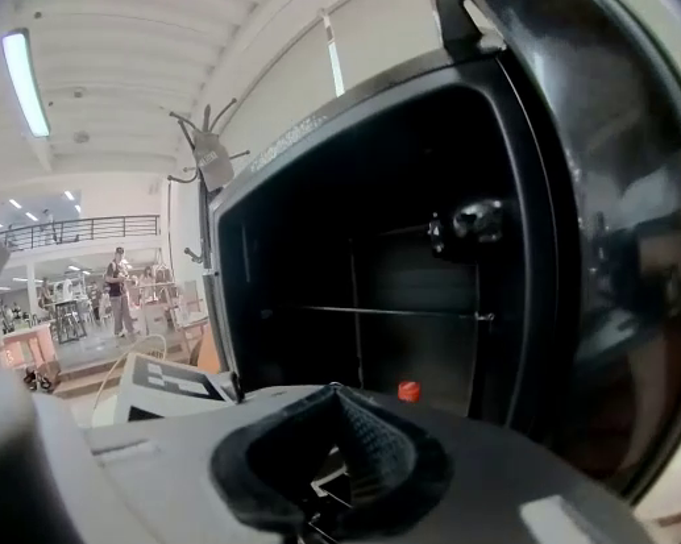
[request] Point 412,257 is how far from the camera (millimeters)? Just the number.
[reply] 409
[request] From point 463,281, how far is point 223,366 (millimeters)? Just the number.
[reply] 914
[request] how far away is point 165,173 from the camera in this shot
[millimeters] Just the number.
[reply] 2207
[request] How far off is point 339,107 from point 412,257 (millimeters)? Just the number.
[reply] 338
